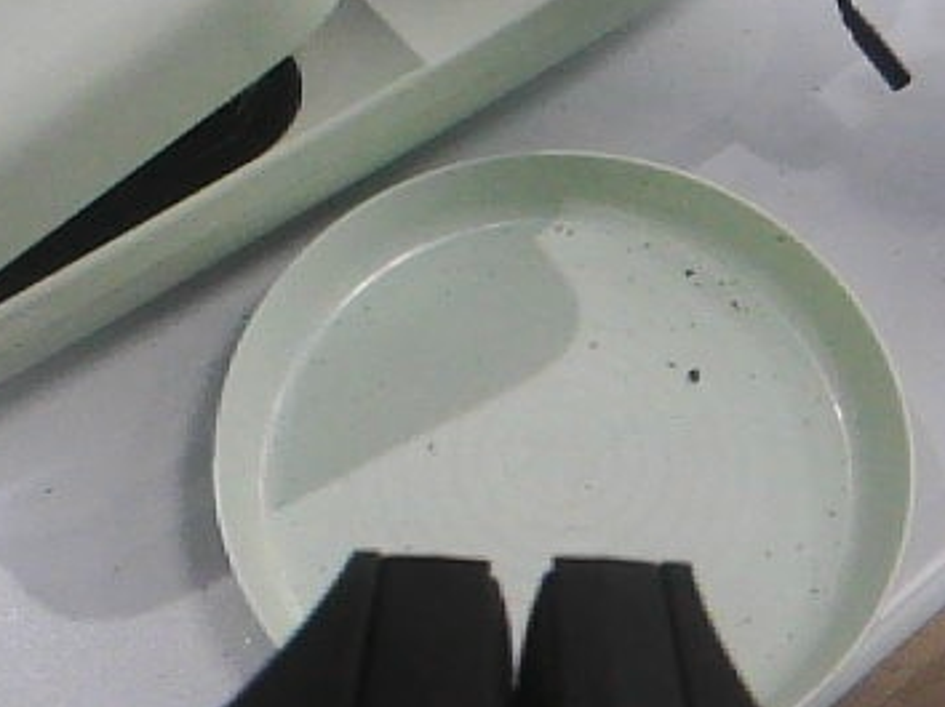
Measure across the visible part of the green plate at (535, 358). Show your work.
Physical size ~ 18.4 cm
Edges: (232, 363), (909, 475)
Size in pixels = sqrt((909 - 232)**2 + (475 - 363)**2) = 686 px
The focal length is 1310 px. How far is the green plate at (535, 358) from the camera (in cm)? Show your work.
Depth = focal length * physical size / size in pixels = 1310 * 18.4 / 686 = 35.1 cm
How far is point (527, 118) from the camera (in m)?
0.426
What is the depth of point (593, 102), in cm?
43.1
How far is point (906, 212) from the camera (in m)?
0.411
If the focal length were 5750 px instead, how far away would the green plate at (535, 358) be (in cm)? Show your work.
Depth = focal length * physical size / size in pixels = 5750 * 18.4 / 686 = 154.2 cm
